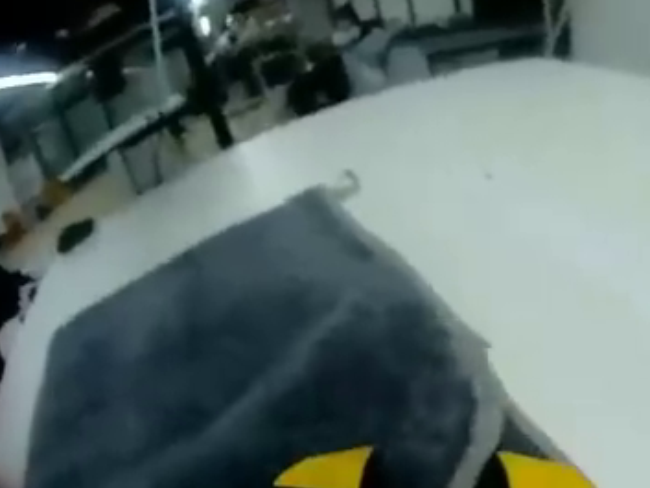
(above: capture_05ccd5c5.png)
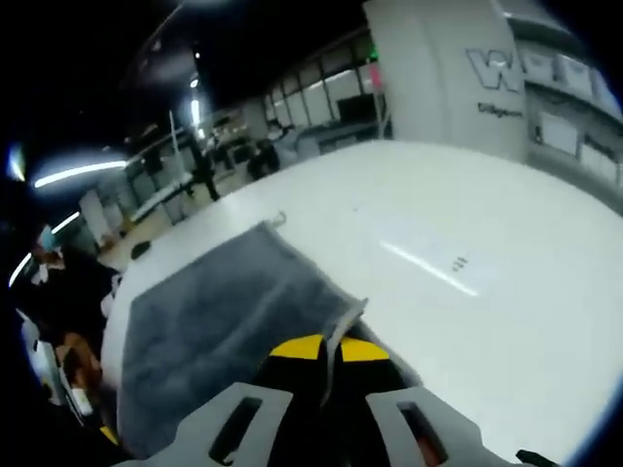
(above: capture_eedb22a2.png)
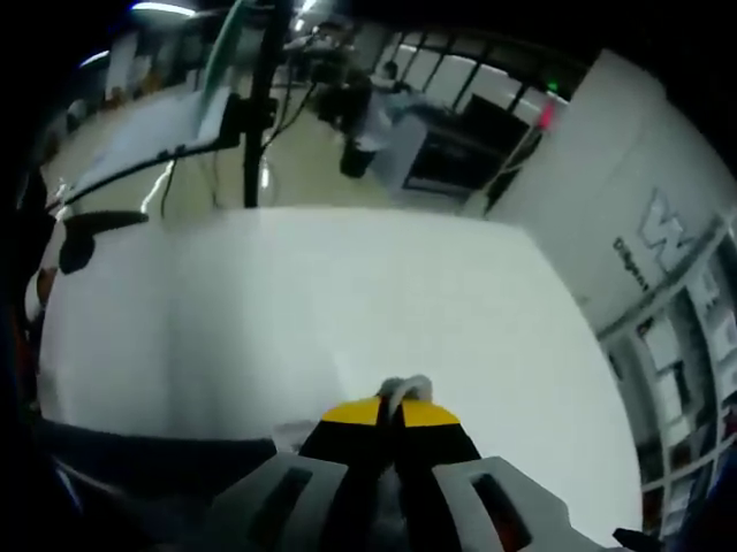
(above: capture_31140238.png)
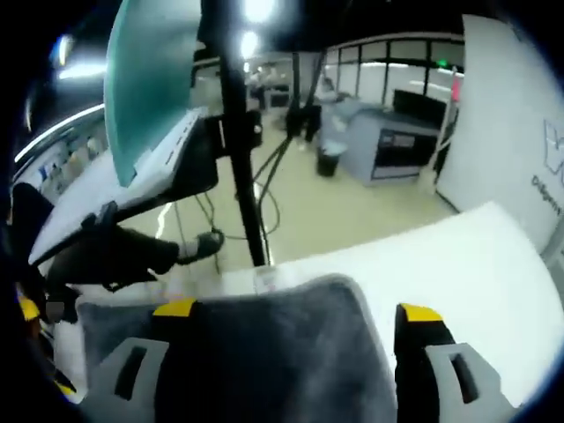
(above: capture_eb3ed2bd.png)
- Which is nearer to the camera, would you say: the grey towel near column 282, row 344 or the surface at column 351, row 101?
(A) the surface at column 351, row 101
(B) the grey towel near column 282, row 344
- (B)
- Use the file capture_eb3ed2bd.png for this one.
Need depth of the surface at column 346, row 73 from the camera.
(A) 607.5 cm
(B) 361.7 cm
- (B)
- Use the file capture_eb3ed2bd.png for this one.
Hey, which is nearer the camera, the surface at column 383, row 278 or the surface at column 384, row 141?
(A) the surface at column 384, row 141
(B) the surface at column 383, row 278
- (B)
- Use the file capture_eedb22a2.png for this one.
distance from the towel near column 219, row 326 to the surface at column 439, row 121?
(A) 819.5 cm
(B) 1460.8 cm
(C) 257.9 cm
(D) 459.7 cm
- (C)
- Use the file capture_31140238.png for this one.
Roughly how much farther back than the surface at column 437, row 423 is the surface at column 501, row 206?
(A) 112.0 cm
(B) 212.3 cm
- (B)
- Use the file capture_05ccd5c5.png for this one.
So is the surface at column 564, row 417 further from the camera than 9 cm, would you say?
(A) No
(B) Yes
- (B)
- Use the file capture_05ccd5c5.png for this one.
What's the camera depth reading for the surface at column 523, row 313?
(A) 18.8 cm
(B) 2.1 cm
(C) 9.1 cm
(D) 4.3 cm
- (A)
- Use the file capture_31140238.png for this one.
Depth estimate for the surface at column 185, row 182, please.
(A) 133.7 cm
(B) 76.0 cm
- (A)
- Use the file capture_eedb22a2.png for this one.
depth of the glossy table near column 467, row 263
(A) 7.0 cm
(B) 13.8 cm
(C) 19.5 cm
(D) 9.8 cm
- (C)
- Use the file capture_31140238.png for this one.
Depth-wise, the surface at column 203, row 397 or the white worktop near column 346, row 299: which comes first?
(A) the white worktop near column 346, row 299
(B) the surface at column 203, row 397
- (B)
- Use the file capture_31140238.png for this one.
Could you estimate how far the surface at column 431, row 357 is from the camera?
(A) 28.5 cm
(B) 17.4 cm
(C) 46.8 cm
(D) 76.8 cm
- (A)
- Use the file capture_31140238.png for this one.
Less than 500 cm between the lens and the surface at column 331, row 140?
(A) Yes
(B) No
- (A)
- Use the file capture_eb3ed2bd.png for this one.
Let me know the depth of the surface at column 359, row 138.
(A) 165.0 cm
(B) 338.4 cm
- (A)
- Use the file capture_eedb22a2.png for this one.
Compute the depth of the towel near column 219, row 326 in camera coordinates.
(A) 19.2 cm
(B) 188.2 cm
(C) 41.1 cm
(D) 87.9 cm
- (A)
